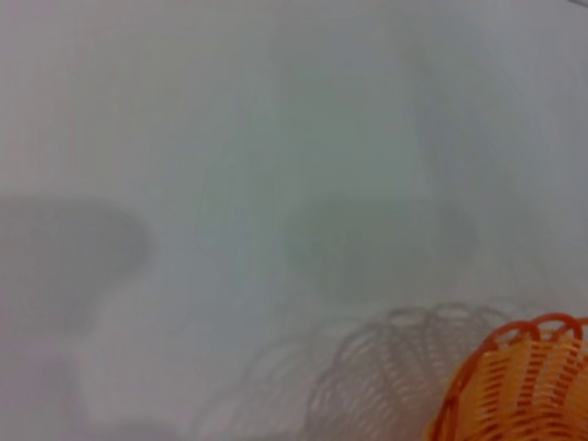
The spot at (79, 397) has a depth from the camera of 189 mm.
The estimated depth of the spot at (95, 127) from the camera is 223 mm.
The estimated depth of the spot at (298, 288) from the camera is 244 mm.
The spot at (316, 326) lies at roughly 242 mm from the camera.
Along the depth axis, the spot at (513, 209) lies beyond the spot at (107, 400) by 140 mm.
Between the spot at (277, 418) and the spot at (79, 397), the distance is 75 mm.
